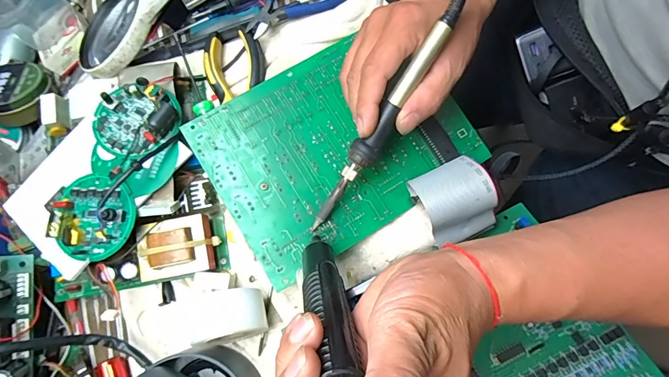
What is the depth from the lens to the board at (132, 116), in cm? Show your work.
Edges: (94, 115), (182, 115)
Physical size across the view ≈ 7.5 cm
Apparent size = 182 - 94 = 88 px
Focal length ≈ 390 px
Depth = focal length · physical size / apparent size = 390 · 7.5 / 88 = 33.2 cm
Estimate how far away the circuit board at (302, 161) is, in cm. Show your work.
Edges: (241, 234), (453, 101)
Physical size across the view ≈ 21.7 cm
Apparent size = √((453 - 241)² + (234 - 101)²) = 250 px
Depth = focal length · physical size / apparent size = 390 · 21.7 / 250 = 33.9 cm
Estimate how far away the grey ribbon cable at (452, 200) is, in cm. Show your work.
Edges: (428, 215), (493, 182)
Physical size across the view ≈ 5.7 cm
Apparent size = √((493 - 428)² + (215 - 182)²) = 73 px
Depth = focal length · physical size / apparent size = 390 · 5.7 / 73 = 30.5 cm
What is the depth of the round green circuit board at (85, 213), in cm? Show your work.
Edges: (45, 207), (136, 207)
Physical size across the view ≈ 7.3 cm
Apparent size = 136 - 45 = 91 px
Depth = focal length · physical size / apparent size = 390 · 7.3 / 91 = 31.3 cm
